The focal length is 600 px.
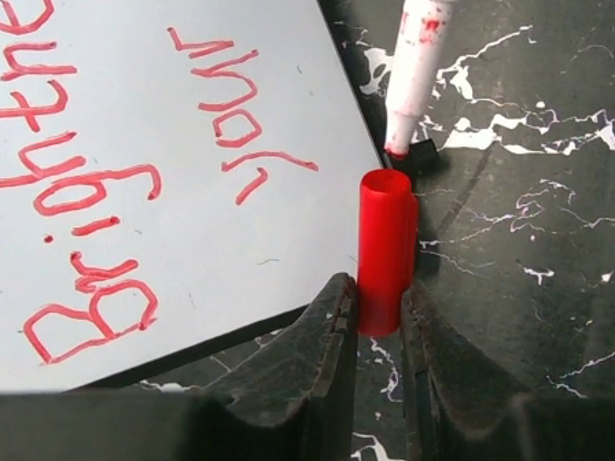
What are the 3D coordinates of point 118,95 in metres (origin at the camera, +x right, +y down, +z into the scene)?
(-0.078, -0.057, 0.260)

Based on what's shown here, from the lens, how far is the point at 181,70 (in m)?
0.276

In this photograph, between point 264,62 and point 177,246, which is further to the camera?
point 264,62

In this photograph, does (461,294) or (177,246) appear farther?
(461,294)

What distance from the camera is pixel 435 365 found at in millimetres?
85

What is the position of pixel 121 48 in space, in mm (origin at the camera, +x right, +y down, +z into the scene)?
(-79, -79, 267)

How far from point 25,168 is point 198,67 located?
8.7 centimetres

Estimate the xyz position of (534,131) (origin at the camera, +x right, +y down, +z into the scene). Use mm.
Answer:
(123, -54, 306)

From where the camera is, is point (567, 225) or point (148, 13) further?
point (567, 225)

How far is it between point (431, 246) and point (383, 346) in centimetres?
6.5

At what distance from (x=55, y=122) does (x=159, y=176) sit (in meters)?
0.044

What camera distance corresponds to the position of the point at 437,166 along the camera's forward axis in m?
0.328

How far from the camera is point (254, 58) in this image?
0.295 m

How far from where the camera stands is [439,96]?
1.072 ft

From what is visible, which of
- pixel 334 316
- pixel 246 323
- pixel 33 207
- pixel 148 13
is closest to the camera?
pixel 334 316

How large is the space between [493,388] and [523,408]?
1.69 inches

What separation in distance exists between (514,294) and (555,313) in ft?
0.078

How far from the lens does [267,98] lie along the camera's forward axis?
0.956ft

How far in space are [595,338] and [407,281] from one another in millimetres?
210

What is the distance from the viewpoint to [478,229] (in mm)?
320

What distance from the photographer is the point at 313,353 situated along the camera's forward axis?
0.301 feet

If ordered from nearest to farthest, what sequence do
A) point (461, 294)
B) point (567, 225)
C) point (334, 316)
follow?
point (334, 316), point (567, 225), point (461, 294)

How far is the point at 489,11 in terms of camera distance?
314 millimetres
